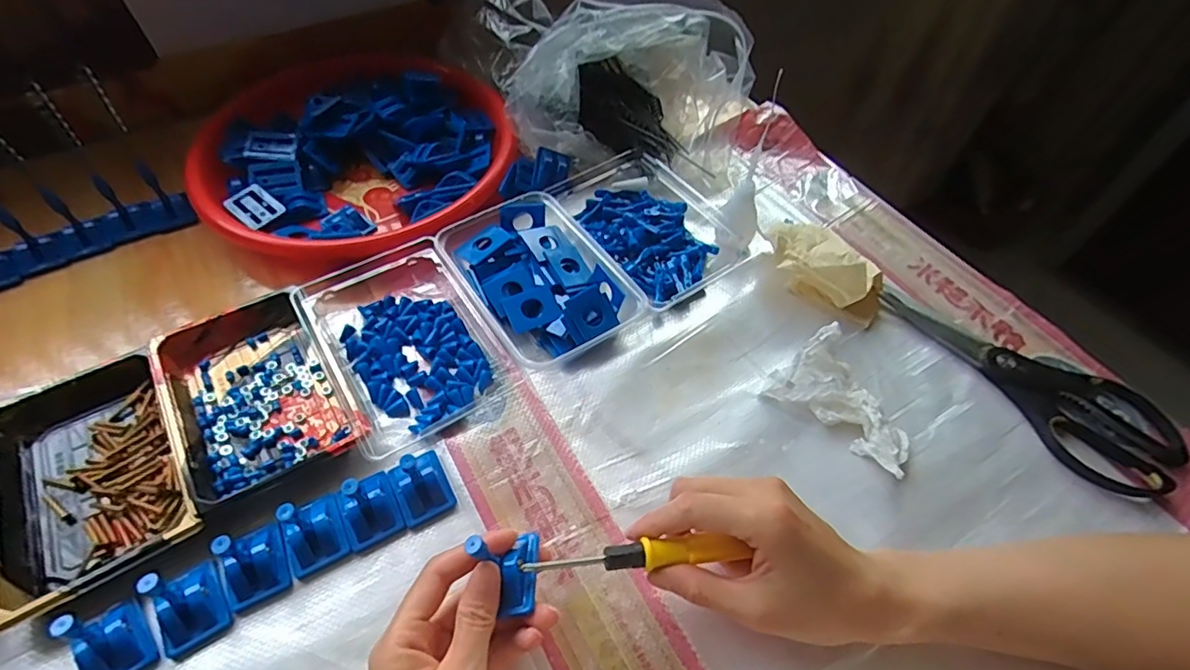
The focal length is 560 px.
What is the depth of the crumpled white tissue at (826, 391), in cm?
39.9
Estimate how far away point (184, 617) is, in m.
0.291
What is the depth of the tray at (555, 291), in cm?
46.3
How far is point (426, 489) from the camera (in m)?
0.342
